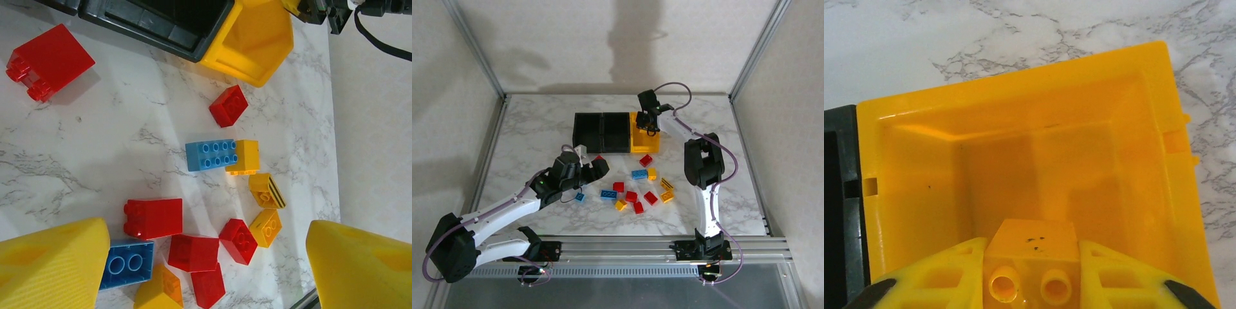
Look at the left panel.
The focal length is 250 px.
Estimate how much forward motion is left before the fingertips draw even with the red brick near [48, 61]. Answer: Approx. 3.9in.
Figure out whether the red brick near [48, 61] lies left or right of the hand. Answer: Left for the red brick near [48, 61].
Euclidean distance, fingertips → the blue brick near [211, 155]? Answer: It's 7.4in.
